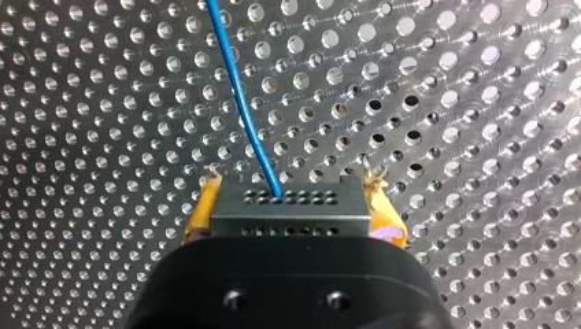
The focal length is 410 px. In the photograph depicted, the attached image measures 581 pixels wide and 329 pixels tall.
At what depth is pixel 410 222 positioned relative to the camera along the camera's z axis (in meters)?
0.254

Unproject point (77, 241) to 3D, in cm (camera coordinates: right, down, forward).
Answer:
(-17.9, 5.5, 34.5)

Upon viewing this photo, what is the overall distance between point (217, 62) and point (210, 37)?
0.57 inches

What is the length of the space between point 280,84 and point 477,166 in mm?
122

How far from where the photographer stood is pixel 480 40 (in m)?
0.207

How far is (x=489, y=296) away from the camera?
0.259 metres

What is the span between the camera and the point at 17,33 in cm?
28.4

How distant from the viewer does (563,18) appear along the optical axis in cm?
19.5

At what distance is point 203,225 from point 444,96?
0.163 m

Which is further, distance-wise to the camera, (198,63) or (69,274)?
(69,274)

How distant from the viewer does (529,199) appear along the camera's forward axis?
0.231 metres

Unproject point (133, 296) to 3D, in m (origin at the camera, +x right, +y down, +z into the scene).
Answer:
(-0.134, 0.102, 0.351)

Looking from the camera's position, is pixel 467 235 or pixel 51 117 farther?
pixel 51 117

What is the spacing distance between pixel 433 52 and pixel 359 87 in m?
0.042

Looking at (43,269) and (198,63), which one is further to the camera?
(43,269)

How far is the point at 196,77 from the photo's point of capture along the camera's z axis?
260mm

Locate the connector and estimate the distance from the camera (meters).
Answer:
(288, 209), 0.108 meters

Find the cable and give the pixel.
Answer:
(240, 88)

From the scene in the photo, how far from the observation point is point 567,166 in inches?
8.63
